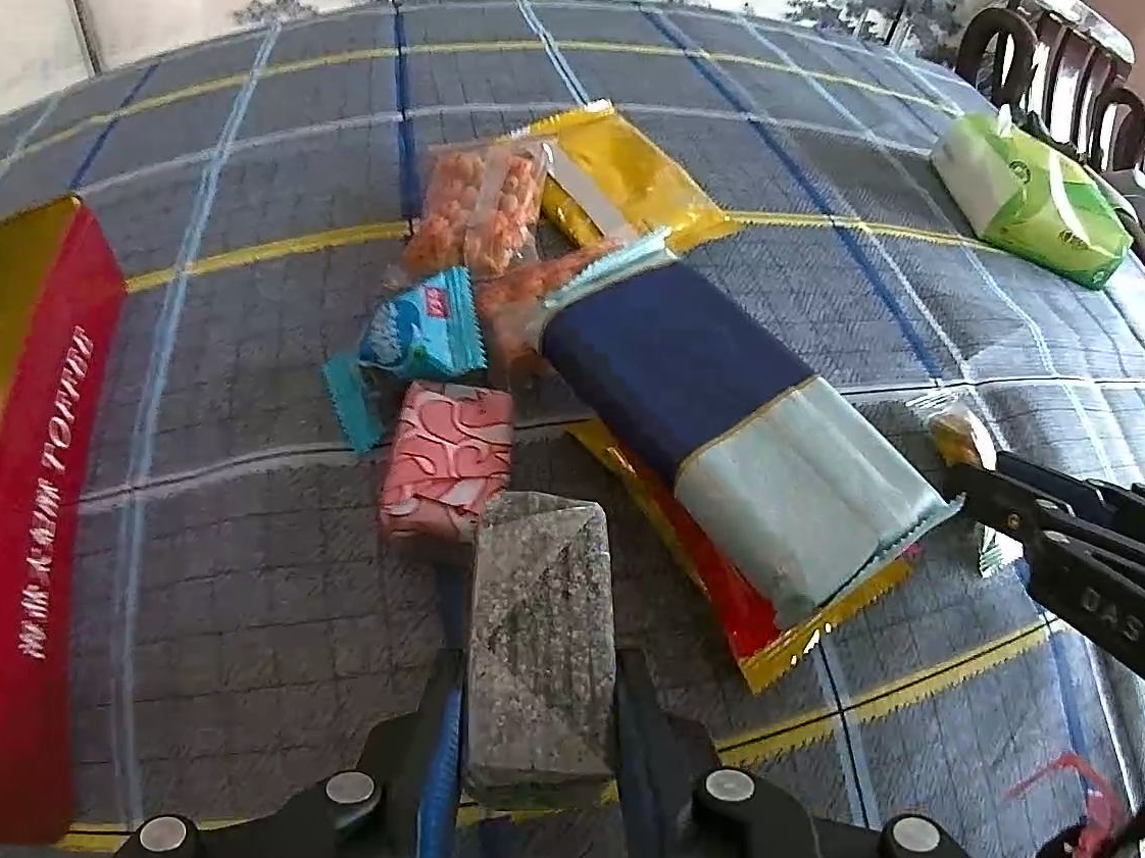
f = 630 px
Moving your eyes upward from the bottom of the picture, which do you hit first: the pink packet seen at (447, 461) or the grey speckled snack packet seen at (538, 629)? the grey speckled snack packet
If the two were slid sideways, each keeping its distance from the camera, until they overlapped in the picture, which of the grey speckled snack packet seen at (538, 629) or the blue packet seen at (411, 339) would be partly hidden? the blue packet
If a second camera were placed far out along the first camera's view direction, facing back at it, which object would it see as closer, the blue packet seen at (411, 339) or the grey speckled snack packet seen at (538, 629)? the blue packet
